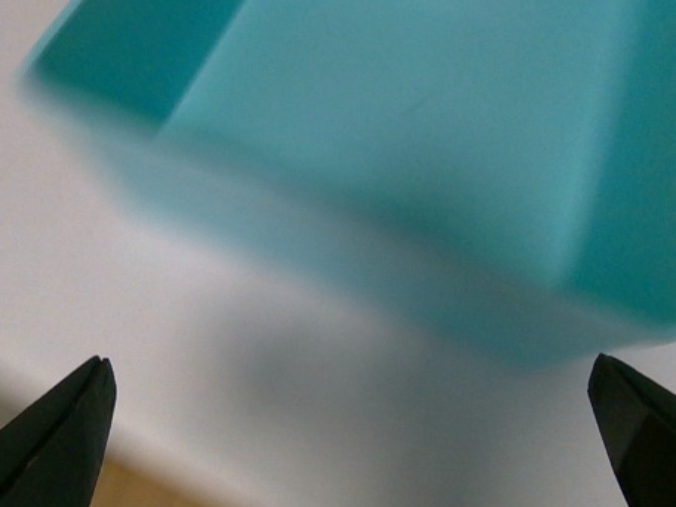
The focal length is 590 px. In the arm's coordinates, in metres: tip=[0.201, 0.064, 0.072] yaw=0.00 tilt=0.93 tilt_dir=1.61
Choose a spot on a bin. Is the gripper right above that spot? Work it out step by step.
Bin: at (438, 67)
Going straight down, the gripper lands at: (324, 439)
Offset right in the picture: about 0.066 m
Offset up in the picture: about 0.200 m
Picture right, in the arm's axes = (cos(yaw), sin(yaw)) = (cos(0.00), sin(0.00)) = (1.000, 0.000)
Picture up, in the arm's axes = (-sin(yaw), cos(yaw)) = (0.000, 1.000)
Move = offset right * picture right + offset up * picture up = 0.066 * (1.000, 0.000) + 0.200 * (0.000, 1.000) = (0.066, 0.200) m
Target = tip + move = (0.201, 0.064) + (0.066, 0.200) = (0.267, 0.264) m
Distance to move = sqrt(0.066^2 + 0.200^2) = 0.211 m
Lined up (within 0.02 m)? 0.211 >= 0.02, so no
